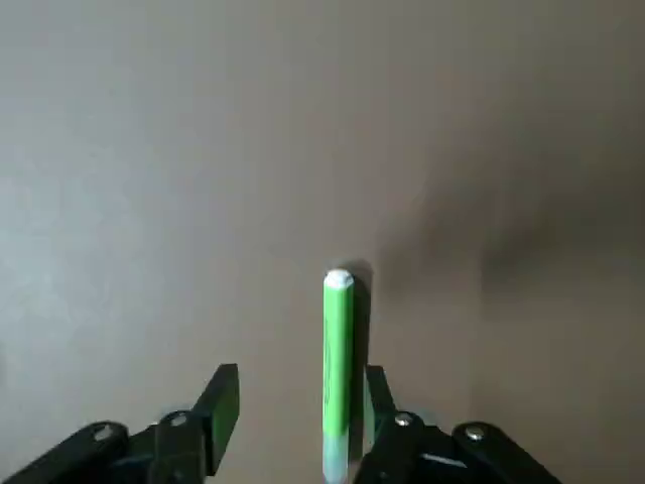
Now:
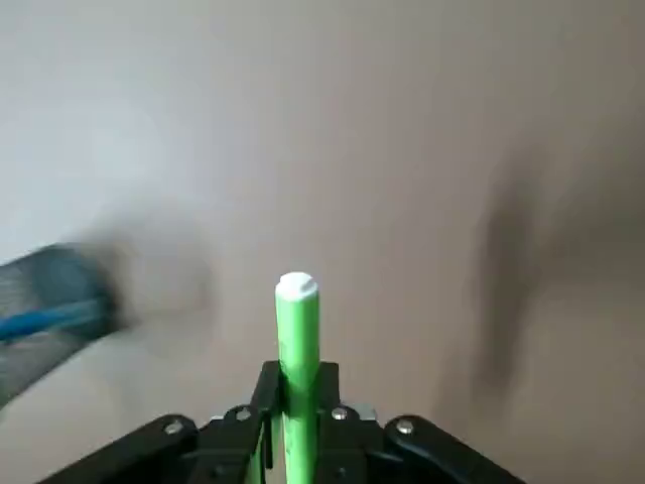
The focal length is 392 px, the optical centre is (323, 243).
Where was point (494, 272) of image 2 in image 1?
[243, 233]
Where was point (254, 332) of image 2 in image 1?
[46, 355]
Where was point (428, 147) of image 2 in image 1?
[144, 123]
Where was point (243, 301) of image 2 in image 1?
[25, 324]
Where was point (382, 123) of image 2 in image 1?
[96, 108]
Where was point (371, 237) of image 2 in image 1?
[123, 224]
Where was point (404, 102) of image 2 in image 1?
[108, 84]
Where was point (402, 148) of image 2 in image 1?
[122, 129]
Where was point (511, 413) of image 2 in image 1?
[312, 376]
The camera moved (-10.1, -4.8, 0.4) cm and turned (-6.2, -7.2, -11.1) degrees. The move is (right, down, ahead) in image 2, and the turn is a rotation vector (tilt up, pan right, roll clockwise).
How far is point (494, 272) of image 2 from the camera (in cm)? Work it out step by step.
In image 1: (243, 233)
Lens distortion: small
Corrected for the turn = (243, 233) rotated by (6.2, 7.2, 11.1) degrees = (300, 181)
Disparity in x = 300 − 494 = -194 px
Pixels from centre = 300 − 323 = -23 px
Depth = (focal length × move right − pixels from centre × move ahead) ÷ disparity = (392 × (-10.1) − (-23) × 0.4) ÷ (-194) = (-3959.2 − (-9.2)) ÷ (-194) = -3950 ÷ (-194) = 20.4 cm
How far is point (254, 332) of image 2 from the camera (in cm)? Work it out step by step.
In image 1: (46, 355)
Lens distortion: small
Corrected for the turn = (46, 355) rotated by (6.2, 7.2, 11.1) degrees = (107, 259)
Disparity in x = 107 − 254 = -147 px
Pixels from centre = 107 − 323 = -216 px
Depth = (focal length × move right − pixels from centre × move ahead) ÷ disparity = (392 × (-10.1) − (-216) × 0.4) ÷ (-147) = (-3959.2 − (-86.4)) ÷ (-147) = -3872.8 ÷ (-147) = 26.3 cm
